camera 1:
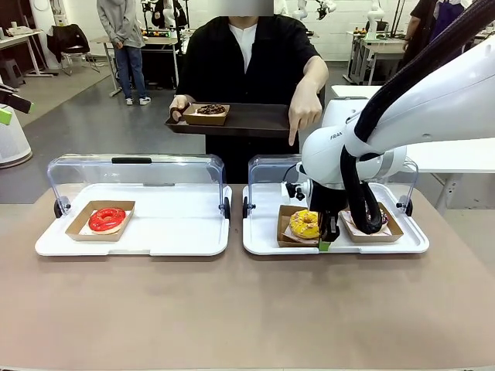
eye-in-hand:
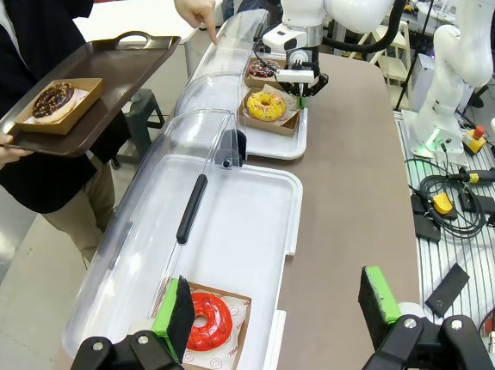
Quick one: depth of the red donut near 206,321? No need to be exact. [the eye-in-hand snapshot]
435 mm

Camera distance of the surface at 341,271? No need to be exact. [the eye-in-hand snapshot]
517 mm

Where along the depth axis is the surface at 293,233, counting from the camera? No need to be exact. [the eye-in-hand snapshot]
532 mm

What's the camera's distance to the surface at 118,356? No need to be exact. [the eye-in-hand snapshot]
89 mm

